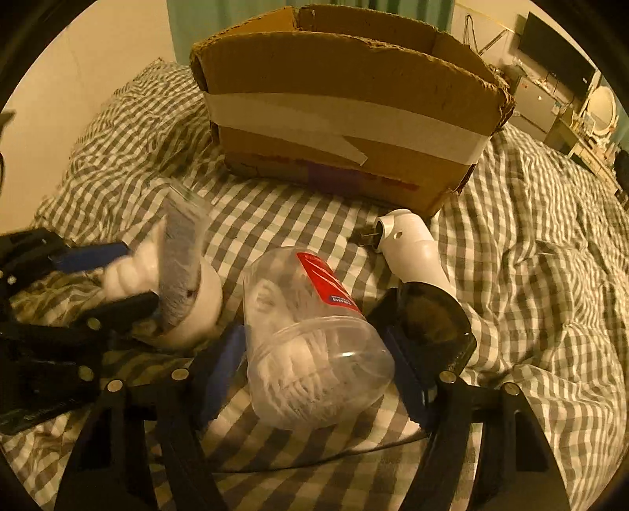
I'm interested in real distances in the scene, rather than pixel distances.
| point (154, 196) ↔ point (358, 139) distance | 193 mm |
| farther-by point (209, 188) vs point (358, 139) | 62 mm |
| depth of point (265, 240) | 184 mm |
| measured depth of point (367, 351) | 86 mm |
